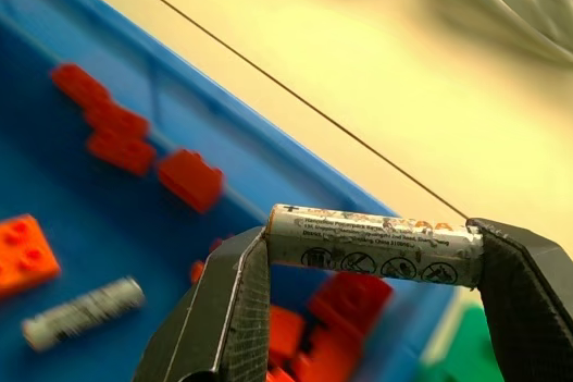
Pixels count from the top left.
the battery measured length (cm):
5
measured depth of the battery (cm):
10
